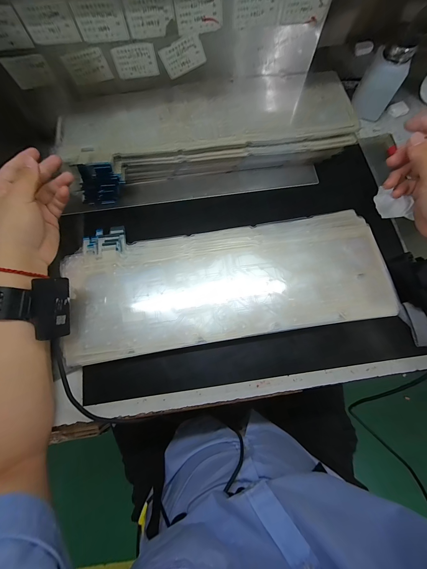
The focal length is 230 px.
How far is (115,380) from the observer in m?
0.31

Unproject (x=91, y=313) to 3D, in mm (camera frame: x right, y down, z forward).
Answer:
(-162, 39, 309)

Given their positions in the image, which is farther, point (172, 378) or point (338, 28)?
point (338, 28)

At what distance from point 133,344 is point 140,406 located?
0.08 meters

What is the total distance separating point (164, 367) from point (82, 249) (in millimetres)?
204

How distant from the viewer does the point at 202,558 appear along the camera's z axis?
0.688ft

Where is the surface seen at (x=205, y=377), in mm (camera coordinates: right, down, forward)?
(-11, 123, 306)

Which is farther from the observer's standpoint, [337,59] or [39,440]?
[337,59]

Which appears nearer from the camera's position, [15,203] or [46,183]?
[15,203]

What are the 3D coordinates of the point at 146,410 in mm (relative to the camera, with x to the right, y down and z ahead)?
(-86, 163, 299)

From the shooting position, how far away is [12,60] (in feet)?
1.06

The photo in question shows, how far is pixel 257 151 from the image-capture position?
35.3 cm

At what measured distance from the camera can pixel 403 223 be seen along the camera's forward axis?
1.206 feet

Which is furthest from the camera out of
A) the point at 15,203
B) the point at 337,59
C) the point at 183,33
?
the point at 337,59

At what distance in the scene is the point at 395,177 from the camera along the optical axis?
0.29 meters

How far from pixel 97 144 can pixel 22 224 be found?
162 millimetres

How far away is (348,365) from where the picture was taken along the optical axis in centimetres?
30.7

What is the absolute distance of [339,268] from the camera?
31.9cm

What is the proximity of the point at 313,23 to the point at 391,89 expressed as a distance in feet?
0.55

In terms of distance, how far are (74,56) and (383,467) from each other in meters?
0.89

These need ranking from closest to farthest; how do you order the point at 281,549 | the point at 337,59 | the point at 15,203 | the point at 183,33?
the point at 281,549
the point at 15,203
the point at 183,33
the point at 337,59

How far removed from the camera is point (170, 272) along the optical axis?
32.3 cm

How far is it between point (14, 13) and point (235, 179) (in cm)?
33.5
